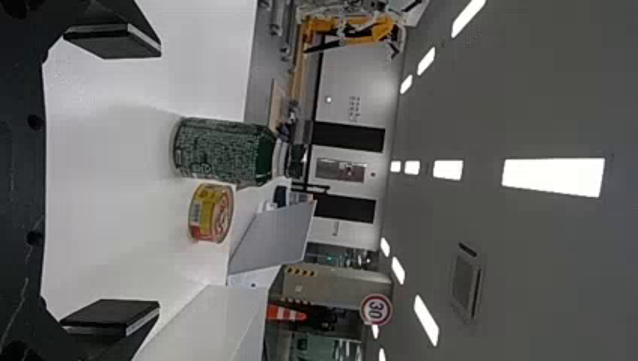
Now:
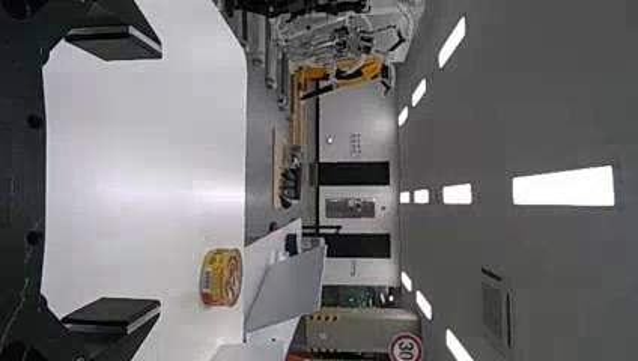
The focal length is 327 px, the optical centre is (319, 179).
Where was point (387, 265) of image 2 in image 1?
[369, 230]
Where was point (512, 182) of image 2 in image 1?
[503, 164]
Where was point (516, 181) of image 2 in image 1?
[508, 163]
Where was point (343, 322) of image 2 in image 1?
[320, 278]
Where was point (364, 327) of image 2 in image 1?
[339, 284]
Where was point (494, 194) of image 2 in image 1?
[483, 173]
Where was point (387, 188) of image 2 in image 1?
[379, 155]
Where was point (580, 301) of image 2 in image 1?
[546, 283]
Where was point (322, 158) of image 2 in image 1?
[319, 117]
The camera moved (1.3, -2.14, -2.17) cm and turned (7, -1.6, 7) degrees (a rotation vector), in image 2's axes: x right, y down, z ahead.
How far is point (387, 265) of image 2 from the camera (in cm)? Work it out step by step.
Same point in image 1: (369, 230)
Lens distortion: small
Corrected for the turn = (369, 230) rotated by (-7, 1.6, -7) degrees = (388, 265)
Parallax in x = 388 - 387 = 1 px, too small to triangulate
Estimated depth: about 1071.5 cm
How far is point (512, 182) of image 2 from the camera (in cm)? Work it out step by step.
Same point in image 1: (503, 164)
Lens distortion: small
Corrected for the turn = (503, 164) rotated by (-7, 1.6, -7) degrees = (514, 181)
Parallax in x = 514 - 512 = 2 px, too small to triangulate
Estimated depth: about 337.5 cm
